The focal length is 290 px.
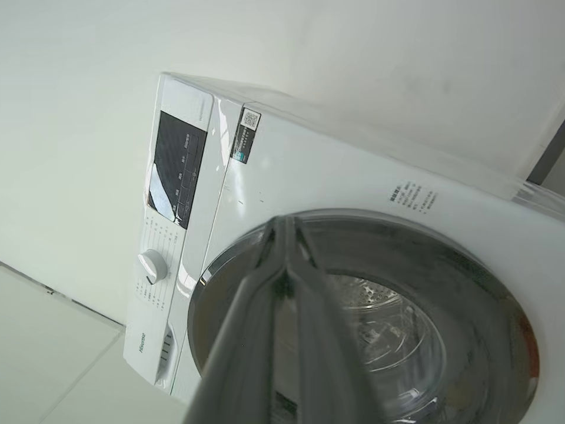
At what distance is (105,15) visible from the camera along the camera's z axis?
947 mm

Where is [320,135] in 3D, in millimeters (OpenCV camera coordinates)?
(44, -89, 339)

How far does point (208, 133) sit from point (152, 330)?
39.8 centimetres

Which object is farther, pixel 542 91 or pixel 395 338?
pixel 542 91

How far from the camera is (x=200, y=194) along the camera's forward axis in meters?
0.420

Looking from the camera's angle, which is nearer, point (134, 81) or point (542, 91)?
point (542, 91)

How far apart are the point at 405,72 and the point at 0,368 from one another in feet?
5.719

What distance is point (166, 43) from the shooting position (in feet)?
3.062

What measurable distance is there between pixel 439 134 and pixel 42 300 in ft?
6.026

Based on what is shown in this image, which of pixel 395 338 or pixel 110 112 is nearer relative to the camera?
pixel 395 338

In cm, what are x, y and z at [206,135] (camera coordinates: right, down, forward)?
(-10.2, -10.2, 38.9)

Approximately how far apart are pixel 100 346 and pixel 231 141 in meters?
1.351

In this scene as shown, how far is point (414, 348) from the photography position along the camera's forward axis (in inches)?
19.11

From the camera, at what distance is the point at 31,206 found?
131.0 centimetres

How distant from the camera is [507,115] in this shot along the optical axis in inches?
30.91

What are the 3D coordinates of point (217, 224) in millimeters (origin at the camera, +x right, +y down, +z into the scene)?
(-95, 18, 425)

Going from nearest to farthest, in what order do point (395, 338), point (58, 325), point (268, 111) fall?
point (268, 111), point (395, 338), point (58, 325)

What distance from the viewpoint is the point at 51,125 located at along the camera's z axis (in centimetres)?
113.7

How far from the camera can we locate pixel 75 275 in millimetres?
1395

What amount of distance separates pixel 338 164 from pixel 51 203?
143.4 centimetres

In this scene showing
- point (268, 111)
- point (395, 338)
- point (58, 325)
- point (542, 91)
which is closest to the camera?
point (268, 111)

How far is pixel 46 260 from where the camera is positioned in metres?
1.408

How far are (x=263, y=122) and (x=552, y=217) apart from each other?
1.142 feet
